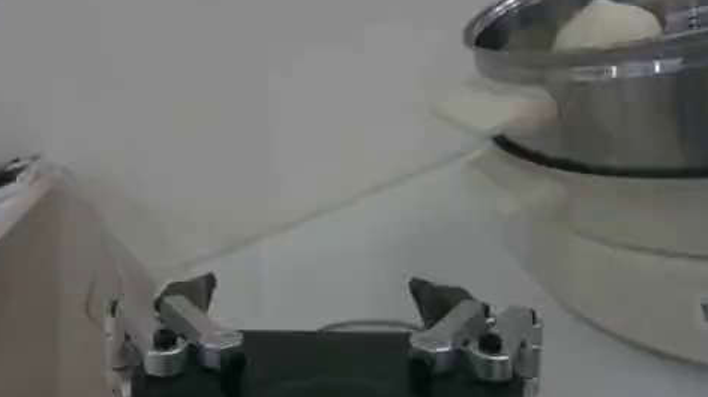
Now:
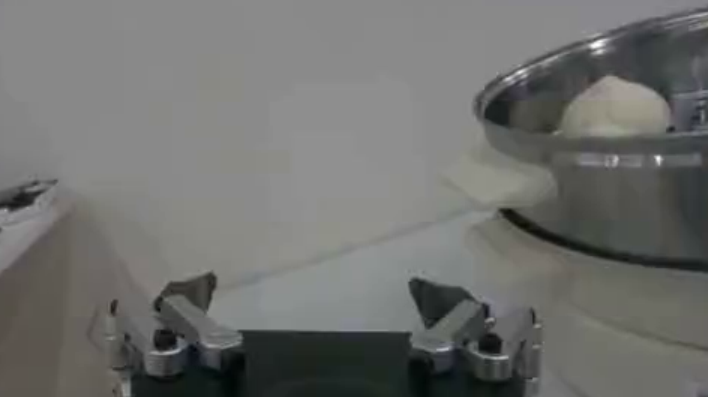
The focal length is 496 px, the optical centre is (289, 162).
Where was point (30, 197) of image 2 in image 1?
[12, 174]
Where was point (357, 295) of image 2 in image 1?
[354, 247]
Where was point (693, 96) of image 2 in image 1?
[685, 15]
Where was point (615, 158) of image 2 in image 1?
[613, 68]
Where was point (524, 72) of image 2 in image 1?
[514, 1]
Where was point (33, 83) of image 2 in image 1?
[2, 55]
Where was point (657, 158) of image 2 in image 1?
[656, 63]
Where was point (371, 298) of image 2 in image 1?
[368, 248]
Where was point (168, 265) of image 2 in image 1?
[161, 234]
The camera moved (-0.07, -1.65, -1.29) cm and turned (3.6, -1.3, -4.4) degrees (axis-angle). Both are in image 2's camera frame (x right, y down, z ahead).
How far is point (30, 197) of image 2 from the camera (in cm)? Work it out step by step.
Same point in image 1: (12, 174)
Lens distortion: small
Corrected for the turn = (12, 174) rotated by (-3.6, 1.3, 4.4) degrees = (25, 184)
Shift in y = 184 − 197 = -13 px
Pixels from centre = 184 − 162 = 22 px
Depth = (focal length × move down − pixels from centre × move ahead) / shift = (496 × (-1.65) − 22 × (-1.29)) / (-13) = (-818.4 − (-28.38)) / (-13) = -790.02 / (-13) = 60.8 cm
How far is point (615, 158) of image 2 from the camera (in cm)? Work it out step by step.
Same point in image 1: (613, 68)
Lens distortion: small
Corrected for the turn = (613, 68) rotated by (-3.6, 1.3, 4.4) degrees = (632, 124)
Shift in y = 124 − 158 = -34 px
Pixels from centre = 124 − 162 = -38 px
Depth = (focal length × move down − pixels from centre × move ahead) / shift = (496 × (-1.65) − (-38) × (-1.29)) / (-34) = (-818.4 − 49.02) / (-34) = -867.42 / (-34) = 25.5 cm
